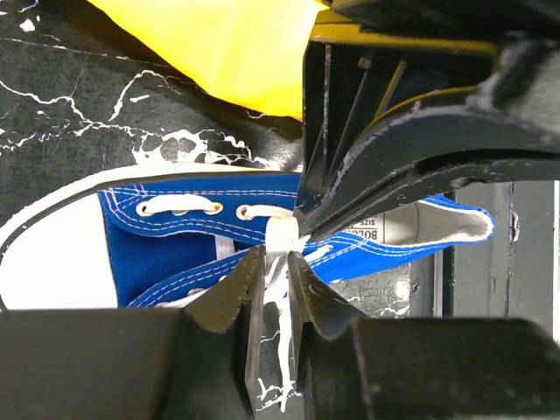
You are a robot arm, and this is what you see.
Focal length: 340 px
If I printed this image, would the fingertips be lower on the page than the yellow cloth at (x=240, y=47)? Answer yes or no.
Yes

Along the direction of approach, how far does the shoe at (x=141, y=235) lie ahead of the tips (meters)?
Roughly 0.014 meters

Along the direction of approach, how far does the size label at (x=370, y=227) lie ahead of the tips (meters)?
Roughly 0.062 meters

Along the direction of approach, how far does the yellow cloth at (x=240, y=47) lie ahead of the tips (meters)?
Roughly 0.119 meters

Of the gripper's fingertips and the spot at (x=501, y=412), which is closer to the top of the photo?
The gripper's fingertips

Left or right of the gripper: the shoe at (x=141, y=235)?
Left

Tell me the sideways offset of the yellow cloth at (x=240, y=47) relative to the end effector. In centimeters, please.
2.3 centimeters left

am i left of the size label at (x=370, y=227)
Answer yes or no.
Yes

